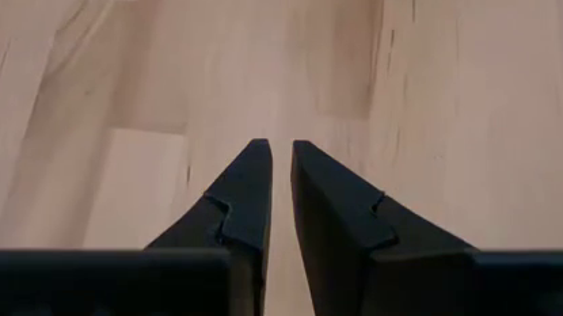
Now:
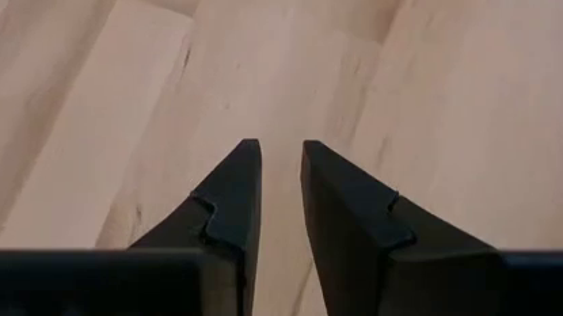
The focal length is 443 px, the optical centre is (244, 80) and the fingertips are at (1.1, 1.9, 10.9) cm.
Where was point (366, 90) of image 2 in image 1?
[364, 166]
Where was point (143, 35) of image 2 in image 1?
[143, 163]
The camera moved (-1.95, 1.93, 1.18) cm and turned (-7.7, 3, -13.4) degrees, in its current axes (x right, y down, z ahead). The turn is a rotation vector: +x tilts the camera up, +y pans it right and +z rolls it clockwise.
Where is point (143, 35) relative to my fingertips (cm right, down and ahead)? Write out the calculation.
Match in image 1: (143, 163)
Lens distortion: small
Corrected for the turn = (143, 163) rotated by (7.7, -3, 13.4) degrees = (110, 76)
Shift in y = 76 - 35 = 41 px
Pixels from centre = 76 - 80 = -4 px
Depth = (focal length × move down - pixels from centre × move ahead) / shift = (443 × 1.93 - (-4) × 1.18) / 41 = (854.99 - (-4.72)) / 41 = 859.71 / 41 = 21.0 cm
Right of the camera = (x - centre x) × depth / focal length = (143 - 244) × 21.0 / 443 = -4.8 cm
Down from the camera = (y - centre y) × depth / focal length = (35 - 80) × 21.0 / 443 = -2.1 cm
Offset = (right, down, depth) - fingertips = (-4.8, -2.1, 21.0) - (1.1, 1.9, 10.9) = (-5.9, -4.0, 10.1) cm
Between the fingers? no
